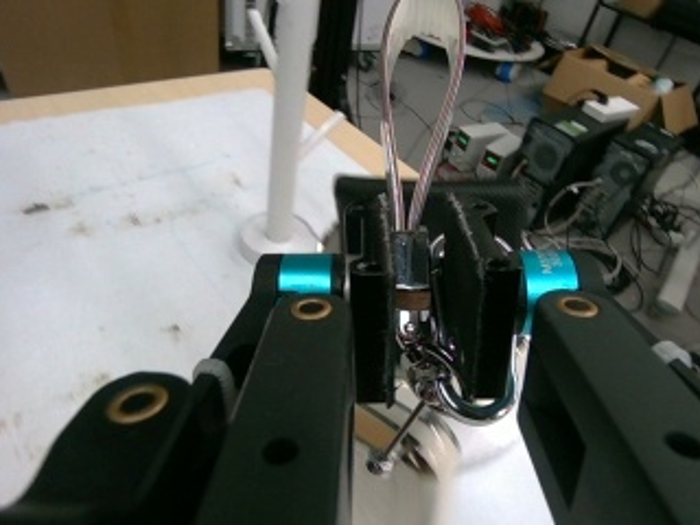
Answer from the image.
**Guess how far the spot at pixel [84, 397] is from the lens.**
27.7 centimetres

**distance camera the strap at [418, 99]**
228.2 centimetres

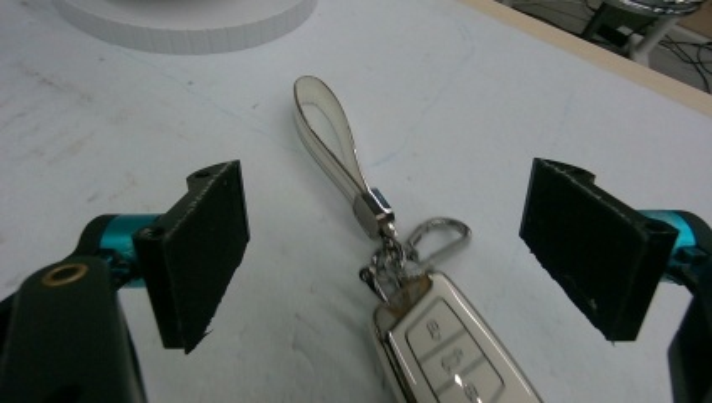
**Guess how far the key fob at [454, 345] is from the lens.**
12.0 centimetres

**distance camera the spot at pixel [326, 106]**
18.4 centimetres

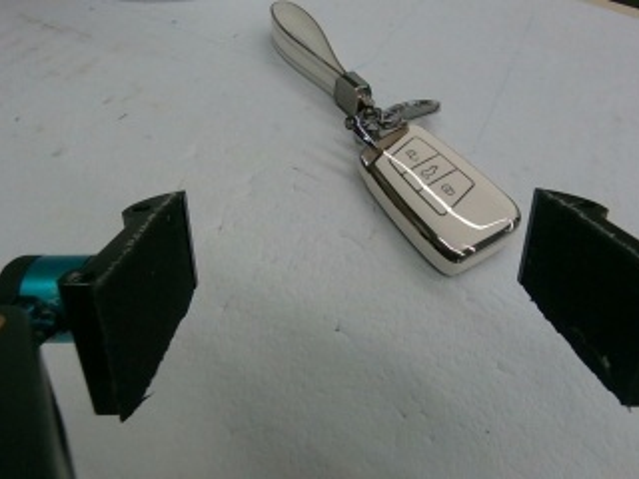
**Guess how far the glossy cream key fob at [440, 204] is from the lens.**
15.8 centimetres

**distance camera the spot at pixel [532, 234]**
10.1 centimetres

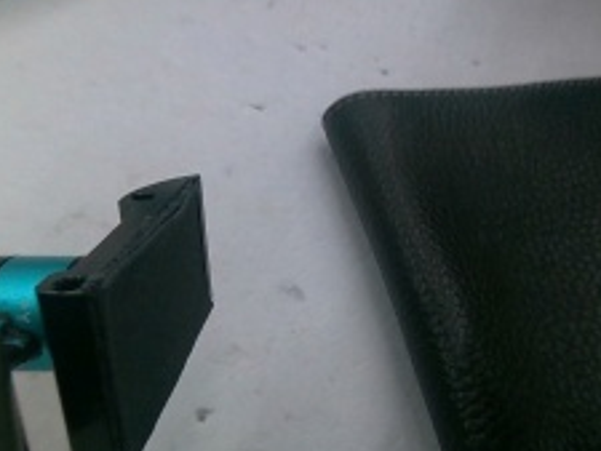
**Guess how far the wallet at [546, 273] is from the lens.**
12.3 centimetres

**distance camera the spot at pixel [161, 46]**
17.2 centimetres

